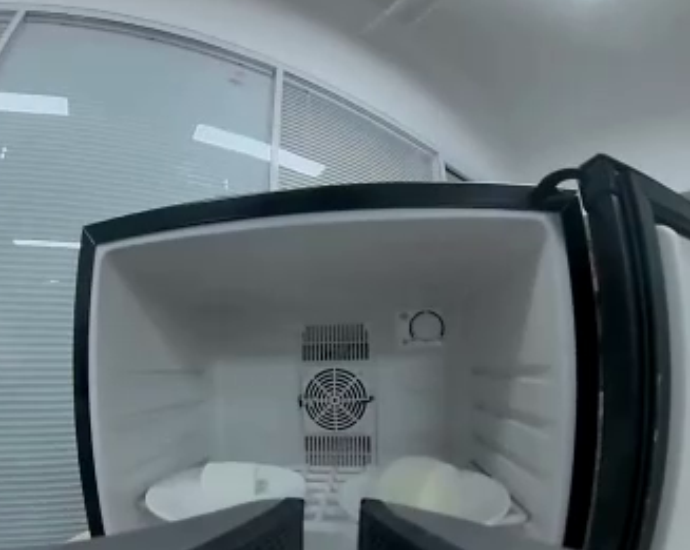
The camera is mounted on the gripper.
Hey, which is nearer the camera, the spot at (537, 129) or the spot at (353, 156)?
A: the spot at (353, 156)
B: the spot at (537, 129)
A
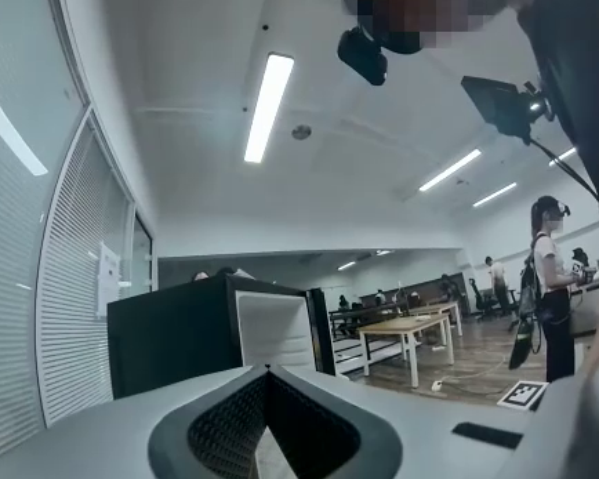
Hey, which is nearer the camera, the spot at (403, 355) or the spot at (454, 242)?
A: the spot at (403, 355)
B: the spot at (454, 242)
A
